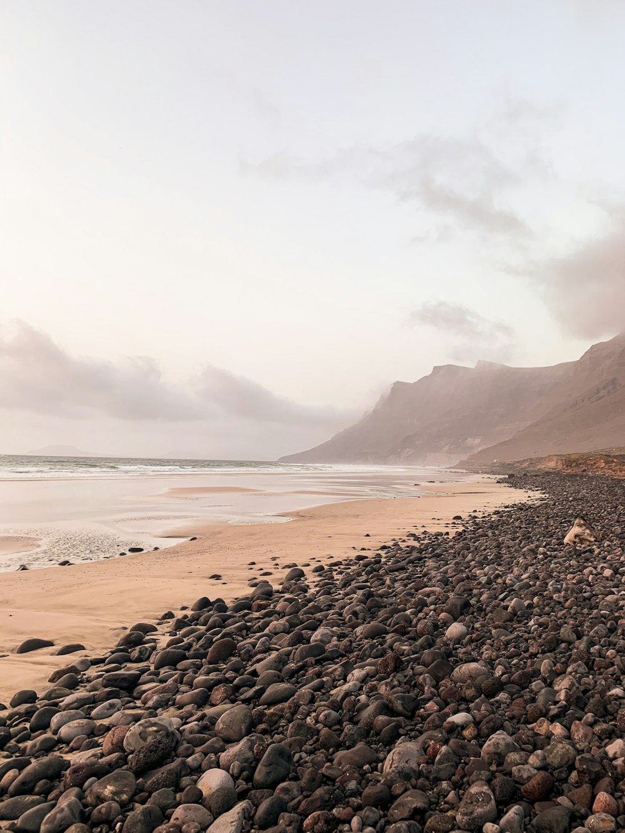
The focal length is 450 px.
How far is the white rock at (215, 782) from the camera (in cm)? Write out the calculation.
Edge pixels: (196, 786), (231, 777)
Real span ≈ 25.2 cm
Apparent span = √((231 - 196)² + (786 - 777)²) = 36 px
Distance from the camera = focal length · real span / apparent span = 450 · 25.2 / 36 = 315.0 cm
